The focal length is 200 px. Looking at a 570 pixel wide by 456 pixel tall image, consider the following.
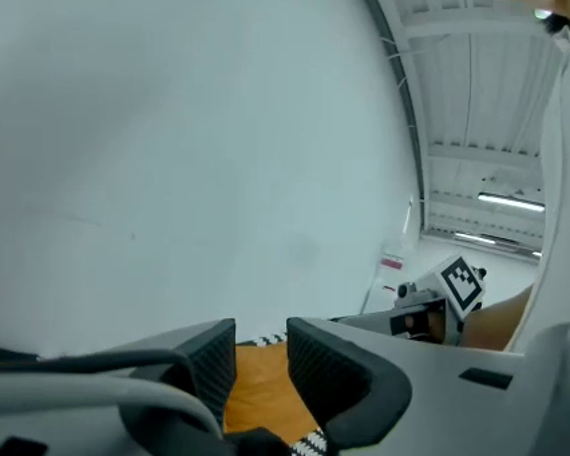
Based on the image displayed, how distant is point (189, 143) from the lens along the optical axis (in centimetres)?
38.3

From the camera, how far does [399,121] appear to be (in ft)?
6.22

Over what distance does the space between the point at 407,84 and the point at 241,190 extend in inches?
88.58

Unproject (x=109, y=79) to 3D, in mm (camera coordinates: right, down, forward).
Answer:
(-304, -268, 226)

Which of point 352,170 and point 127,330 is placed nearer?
point 127,330

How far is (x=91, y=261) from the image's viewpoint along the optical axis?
26.6 cm

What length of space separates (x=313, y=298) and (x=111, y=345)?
0.82m

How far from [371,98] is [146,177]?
4.658 ft

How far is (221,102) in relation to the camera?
420mm

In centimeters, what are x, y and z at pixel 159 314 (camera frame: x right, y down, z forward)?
(-27.8, 20.2, 38.5)

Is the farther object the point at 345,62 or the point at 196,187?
the point at 345,62

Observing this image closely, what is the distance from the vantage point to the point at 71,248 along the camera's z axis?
0.23 metres

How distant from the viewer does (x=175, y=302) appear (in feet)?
1.36

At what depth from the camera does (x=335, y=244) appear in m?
1.02

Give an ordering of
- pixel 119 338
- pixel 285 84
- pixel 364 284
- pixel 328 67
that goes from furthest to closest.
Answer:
pixel 364 284 → pixel 328 67 → pixel 285 84 → pixel 119 338

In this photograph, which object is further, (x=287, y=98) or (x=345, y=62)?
(x=345, y=62)

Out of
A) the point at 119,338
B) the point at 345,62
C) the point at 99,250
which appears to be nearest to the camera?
the point at 99,250

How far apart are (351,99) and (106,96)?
106.7cm

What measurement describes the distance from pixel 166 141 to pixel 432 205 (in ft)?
18.00

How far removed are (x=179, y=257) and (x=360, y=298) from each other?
1609mm

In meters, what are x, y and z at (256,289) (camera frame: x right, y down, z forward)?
(-0.089, 0.196, 0.621)

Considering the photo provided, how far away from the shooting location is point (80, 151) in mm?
224

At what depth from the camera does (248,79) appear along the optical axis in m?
0.46
